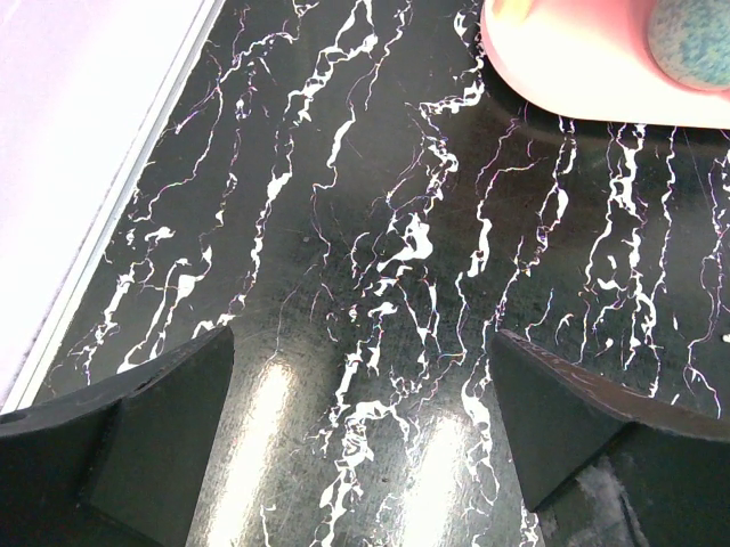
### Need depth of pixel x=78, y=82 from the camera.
Somewhere near 0.328 m.

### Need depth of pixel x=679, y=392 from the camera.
Somewhere near 0.347 m.

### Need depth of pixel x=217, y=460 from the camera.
Somewhere near 0.323 m.

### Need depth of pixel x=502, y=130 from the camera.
Somewhere near 0.392 m.

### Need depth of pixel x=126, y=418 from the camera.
Somewhere near 0.081 m.

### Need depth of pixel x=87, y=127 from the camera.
Somewhere near 0.348 m.

